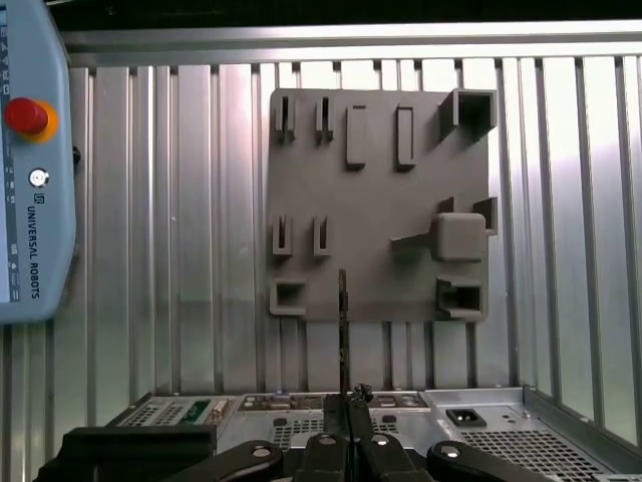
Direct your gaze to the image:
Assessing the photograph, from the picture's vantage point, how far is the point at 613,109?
385 mm

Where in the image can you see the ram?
(341, 321)

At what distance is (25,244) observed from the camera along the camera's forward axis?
13.33 inches

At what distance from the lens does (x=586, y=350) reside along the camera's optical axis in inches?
14.72

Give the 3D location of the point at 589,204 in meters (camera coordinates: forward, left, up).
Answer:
(0.380, -0.261, 0.041)

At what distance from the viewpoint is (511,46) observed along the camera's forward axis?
38.7 centimetres

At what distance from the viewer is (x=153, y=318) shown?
0.372 meters

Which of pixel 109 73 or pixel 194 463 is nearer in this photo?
pixel 194 463

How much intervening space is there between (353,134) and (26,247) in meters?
0.303

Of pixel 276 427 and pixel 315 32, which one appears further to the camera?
pixel 315 32

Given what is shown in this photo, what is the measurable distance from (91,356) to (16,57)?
10.77 inches

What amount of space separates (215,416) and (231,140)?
0.244m

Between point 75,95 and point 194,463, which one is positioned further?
point 75,95

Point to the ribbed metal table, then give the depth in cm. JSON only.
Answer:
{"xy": [202, 201], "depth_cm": 37.7}

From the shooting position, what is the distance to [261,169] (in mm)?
378

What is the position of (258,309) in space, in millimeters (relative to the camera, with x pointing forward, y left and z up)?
(373, 57, -59)

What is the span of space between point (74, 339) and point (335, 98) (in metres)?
0.334

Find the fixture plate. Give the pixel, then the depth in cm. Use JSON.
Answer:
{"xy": [381, 151], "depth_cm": 37.4}

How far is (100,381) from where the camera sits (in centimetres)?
36.9

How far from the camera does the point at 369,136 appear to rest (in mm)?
374

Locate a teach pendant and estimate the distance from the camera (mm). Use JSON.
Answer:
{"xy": [30, 162], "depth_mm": 339}
